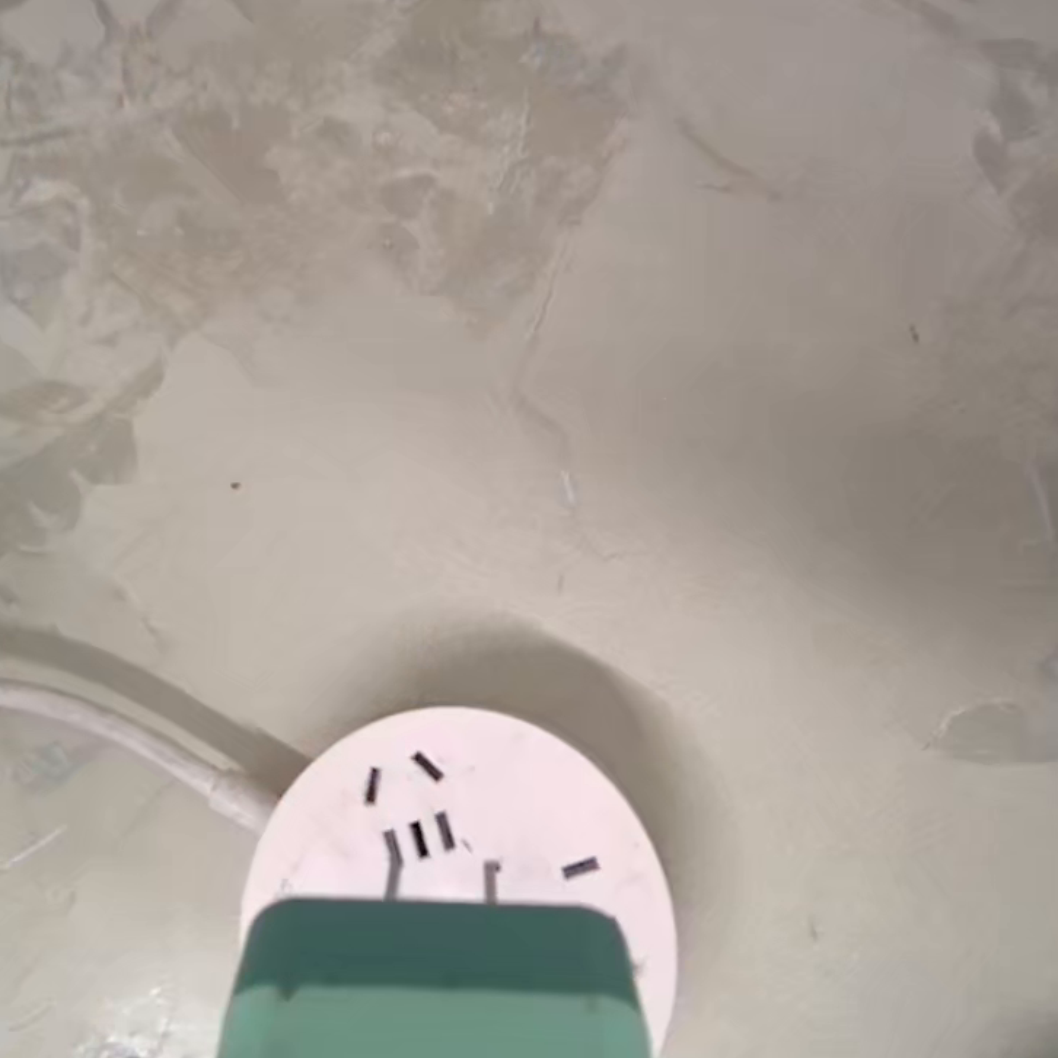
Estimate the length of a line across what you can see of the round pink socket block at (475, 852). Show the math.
Real size ≈ 9.1 cm
Edge pixels: (289, 791), (673, 917)
Apparent size = √((673 - 289)² + (917 - 791)²) = 404 px
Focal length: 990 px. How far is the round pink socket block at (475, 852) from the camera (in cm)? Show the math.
Depth = focal length · real size / apparent size = 990 · 9.1 / 404 = 22.3 cm
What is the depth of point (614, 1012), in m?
0.093
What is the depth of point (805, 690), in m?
0.244
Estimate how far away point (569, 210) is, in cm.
26.5
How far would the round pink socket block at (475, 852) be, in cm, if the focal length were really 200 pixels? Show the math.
Depth = focal length · real size / apparent size = 200 · 9.1 / 404 = 4.5 cm
